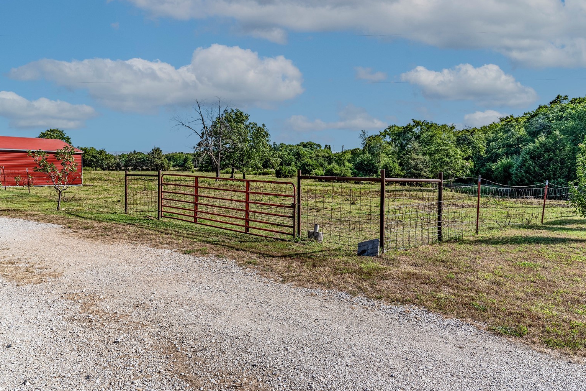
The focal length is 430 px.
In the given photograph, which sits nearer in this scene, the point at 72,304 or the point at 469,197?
the point at 72,304

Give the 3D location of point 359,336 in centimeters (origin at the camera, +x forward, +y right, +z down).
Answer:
(495, 74, 159)

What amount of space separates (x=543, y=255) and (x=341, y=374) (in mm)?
6950

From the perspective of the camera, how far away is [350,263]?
8.04m

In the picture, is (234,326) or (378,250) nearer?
(234,326)

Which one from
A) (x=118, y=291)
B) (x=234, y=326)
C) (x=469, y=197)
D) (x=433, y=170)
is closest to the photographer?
(x=234, y=326)

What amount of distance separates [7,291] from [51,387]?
11.3 feet

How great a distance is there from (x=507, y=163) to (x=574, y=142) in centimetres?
555

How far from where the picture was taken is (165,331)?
16.5ft

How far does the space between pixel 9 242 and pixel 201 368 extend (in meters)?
8.25

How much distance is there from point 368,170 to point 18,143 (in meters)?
33.7

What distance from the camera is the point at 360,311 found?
18.9ft

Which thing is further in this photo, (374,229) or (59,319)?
(374,229)

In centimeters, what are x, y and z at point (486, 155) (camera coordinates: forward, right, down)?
(4308, 1903, -402)

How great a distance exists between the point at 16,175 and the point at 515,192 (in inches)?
1435

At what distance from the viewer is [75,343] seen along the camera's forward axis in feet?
15.4

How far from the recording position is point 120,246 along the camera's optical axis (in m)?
9.64

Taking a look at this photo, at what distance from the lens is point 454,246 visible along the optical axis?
389 inches

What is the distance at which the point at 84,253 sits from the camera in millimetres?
8926

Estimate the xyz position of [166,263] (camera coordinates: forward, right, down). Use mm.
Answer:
(8203, -2434, 1289)

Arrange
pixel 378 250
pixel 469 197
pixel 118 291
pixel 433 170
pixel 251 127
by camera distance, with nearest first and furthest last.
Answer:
pixel 118 291
pixel 378 250
pixel 469 197
pixel 433 170
pixel 251 127

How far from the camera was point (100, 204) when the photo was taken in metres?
18.5

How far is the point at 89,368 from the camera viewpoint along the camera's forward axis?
13.7ft
